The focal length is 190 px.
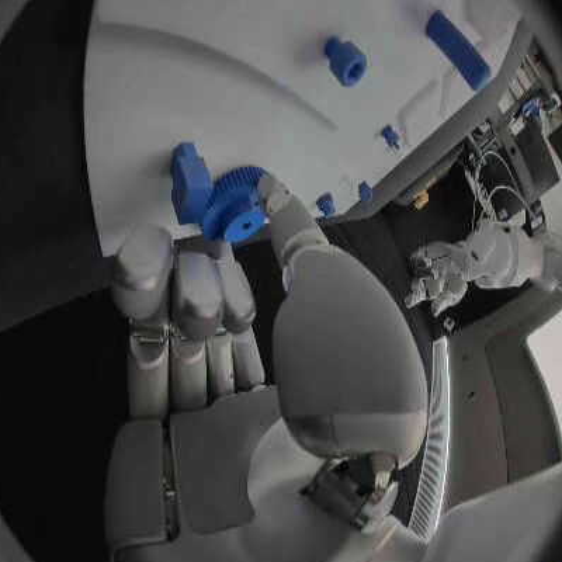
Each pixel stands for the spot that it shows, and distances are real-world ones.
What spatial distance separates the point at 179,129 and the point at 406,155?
354mm

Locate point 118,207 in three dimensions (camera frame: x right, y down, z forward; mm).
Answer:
(-88, -33, 77)

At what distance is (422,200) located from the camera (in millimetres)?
1568

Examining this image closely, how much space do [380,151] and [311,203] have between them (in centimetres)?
10.4

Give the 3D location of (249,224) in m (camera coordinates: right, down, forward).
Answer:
(-0.023, -0.034, 0.138)

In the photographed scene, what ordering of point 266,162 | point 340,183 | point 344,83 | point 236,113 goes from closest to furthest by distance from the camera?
point 344,83, point 236,113, point 266,162, point 340,183

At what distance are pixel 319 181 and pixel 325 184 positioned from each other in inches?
0.60

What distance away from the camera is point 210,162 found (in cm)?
9.5

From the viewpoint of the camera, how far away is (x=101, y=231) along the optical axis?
0.262 feet

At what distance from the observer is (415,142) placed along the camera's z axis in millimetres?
223

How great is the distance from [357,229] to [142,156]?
5.828ft

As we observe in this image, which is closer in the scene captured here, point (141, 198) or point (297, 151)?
point (141, 198)

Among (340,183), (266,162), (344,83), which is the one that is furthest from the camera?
(340,183)

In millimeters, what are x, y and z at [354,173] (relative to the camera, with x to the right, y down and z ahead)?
(96, -109, 220)

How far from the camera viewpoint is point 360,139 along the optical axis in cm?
15.5

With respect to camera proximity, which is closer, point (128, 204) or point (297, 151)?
point (128, 204)

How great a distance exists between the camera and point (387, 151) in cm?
20.6

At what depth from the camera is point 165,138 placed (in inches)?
2.60

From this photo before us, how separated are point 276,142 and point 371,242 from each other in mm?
1864

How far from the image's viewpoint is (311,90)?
0.242 ft

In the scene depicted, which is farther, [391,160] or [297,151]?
[391,160]

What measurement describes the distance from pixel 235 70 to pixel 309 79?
0.033 m

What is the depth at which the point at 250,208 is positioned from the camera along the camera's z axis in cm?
12.2
